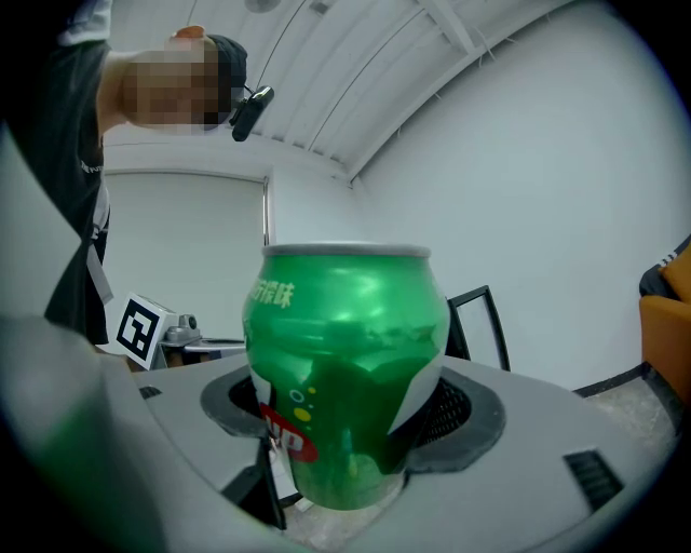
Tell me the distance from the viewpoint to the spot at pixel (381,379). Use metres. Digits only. 0.051
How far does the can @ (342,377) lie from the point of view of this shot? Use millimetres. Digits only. 51
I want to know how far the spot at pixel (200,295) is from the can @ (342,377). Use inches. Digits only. 51.4
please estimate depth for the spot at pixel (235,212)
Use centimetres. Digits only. 121.6
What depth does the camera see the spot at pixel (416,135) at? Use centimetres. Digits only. 124.4
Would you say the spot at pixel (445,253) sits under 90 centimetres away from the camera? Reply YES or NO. NO
